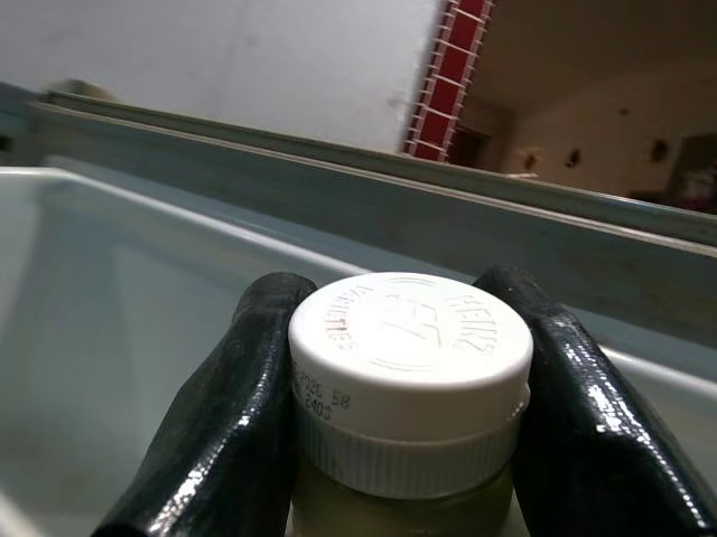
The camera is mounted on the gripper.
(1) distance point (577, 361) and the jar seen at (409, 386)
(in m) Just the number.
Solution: 0.026
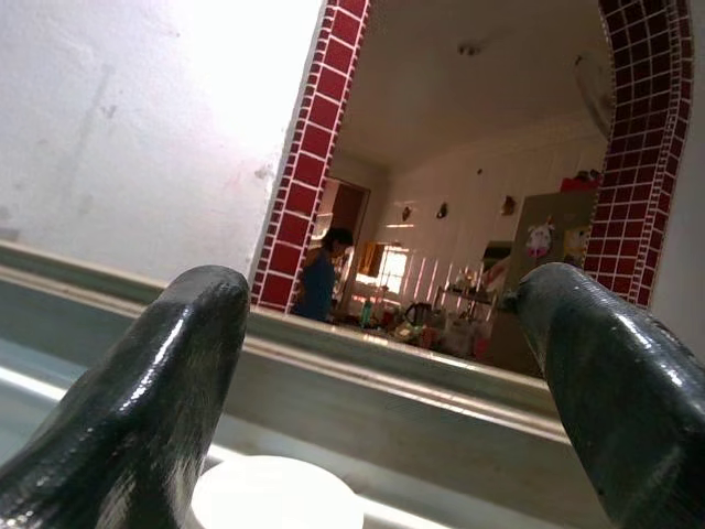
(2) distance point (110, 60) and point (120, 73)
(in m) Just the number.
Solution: 0.026
